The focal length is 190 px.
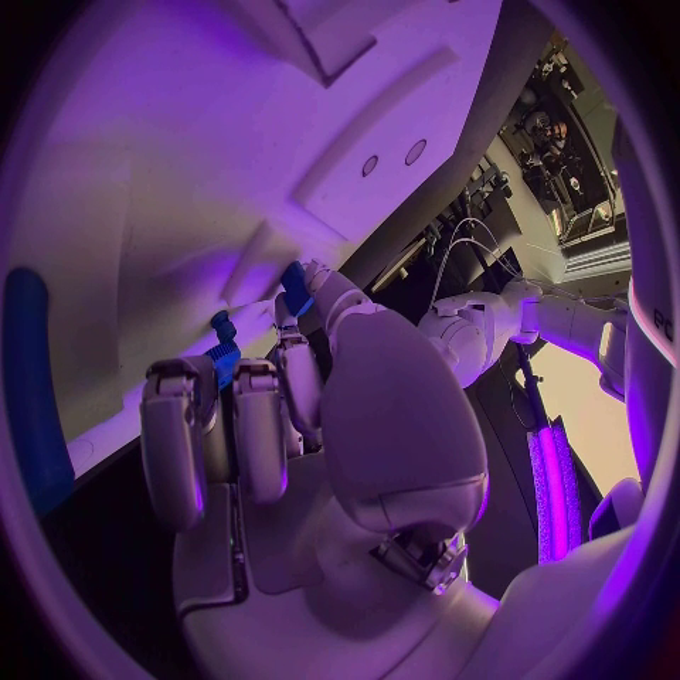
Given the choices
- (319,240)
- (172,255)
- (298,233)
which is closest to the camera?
(172,255)

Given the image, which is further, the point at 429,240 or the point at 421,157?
the point at 429,240

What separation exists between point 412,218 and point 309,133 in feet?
1.075

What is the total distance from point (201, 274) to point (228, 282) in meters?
0.022

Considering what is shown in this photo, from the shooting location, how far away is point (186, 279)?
0.076 m

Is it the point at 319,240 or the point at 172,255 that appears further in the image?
the point at 319,240

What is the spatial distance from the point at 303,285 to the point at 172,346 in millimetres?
95

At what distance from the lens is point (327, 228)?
13.9 cm

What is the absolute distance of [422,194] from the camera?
24.5 cm

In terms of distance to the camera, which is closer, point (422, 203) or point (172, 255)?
point (172, 255)

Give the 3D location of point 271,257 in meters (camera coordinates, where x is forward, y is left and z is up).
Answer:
(0.106, 0.037, 0.039)

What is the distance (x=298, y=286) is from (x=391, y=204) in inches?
5.10

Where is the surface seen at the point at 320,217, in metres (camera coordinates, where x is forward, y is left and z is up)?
(0.108, 0.008, 0.060)

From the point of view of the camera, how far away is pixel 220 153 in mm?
47

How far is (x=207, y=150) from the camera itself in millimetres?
43

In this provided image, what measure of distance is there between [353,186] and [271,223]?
0.054 m

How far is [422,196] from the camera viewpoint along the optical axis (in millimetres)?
249

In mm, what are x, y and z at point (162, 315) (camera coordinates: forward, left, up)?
(76, 90, 10)

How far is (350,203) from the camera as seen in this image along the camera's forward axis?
118 millimetres

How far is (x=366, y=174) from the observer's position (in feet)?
0.333

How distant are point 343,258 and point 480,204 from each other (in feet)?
4.777

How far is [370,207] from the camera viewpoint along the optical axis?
14.7cm

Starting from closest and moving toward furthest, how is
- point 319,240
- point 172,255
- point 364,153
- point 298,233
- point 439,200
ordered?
point 172,255
point 364,153
point 298,233
point 319,240
point 439,200
